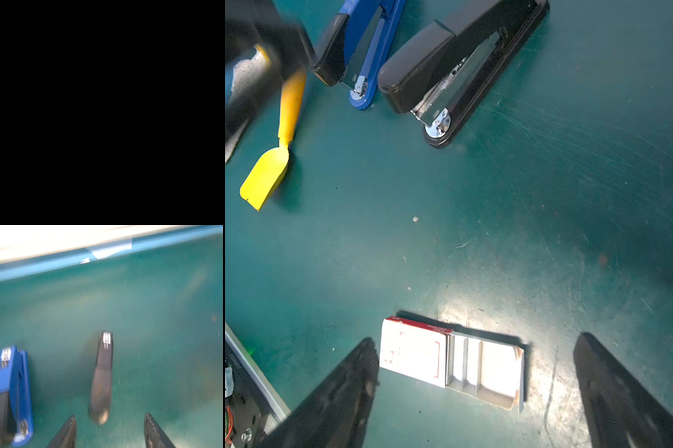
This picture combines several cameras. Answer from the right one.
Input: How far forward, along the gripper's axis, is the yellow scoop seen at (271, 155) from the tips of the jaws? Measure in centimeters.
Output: 29.8 centimeters along the approach axis.
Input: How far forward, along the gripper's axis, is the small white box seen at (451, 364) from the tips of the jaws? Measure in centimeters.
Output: 6.8 centimeters along the approach axis.
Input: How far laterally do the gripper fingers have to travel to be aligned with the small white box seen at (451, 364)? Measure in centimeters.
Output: It's 1.5 centimeters left.
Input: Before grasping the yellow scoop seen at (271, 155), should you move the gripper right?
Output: no
